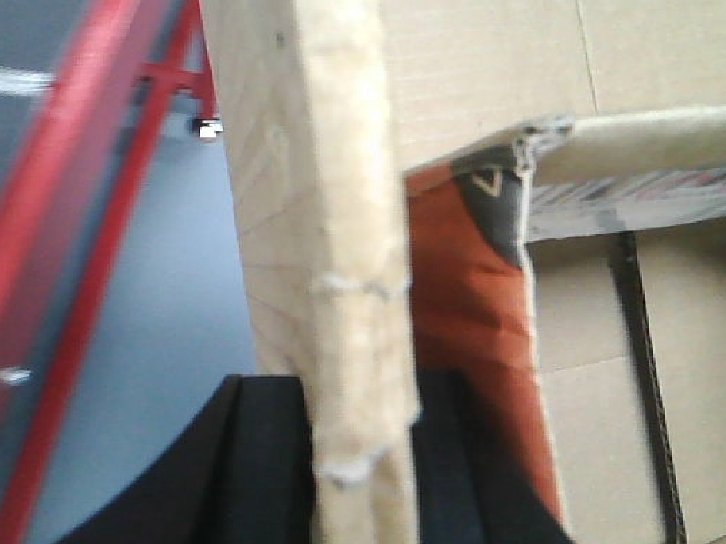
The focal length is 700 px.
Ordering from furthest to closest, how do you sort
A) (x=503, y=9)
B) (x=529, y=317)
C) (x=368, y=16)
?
(x=503, y=9) > (x=529, y=317) > (x=368, y=16)

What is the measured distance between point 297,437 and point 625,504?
10.12 inches

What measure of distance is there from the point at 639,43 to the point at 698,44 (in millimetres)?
30

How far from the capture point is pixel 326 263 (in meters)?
0.09

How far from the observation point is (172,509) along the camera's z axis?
7.9cm

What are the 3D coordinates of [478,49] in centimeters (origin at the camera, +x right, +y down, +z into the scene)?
(4.8, -9.3, 29.1)

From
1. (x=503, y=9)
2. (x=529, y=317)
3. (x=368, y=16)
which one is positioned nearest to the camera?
(x=368, y=16)

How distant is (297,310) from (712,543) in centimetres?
28.9

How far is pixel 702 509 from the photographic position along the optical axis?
0.32m

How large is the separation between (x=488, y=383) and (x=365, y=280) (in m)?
0.04

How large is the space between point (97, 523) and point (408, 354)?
0.128 ft

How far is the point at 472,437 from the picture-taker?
95mm

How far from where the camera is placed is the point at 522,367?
104 millimetres

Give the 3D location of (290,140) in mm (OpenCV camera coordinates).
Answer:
(-10, -18, 92)

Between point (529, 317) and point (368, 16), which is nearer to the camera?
point (368, 16)

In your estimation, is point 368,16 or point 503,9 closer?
point 368,16

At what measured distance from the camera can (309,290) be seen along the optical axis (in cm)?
8.8

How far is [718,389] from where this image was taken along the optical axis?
1.046 feet

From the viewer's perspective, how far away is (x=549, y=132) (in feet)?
0.36

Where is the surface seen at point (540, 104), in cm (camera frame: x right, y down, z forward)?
(7.4, -7.0, 29.5)

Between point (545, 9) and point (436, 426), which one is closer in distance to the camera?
point (436, 426)

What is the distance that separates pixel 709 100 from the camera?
313 millimetres

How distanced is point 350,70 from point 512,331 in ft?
0.16
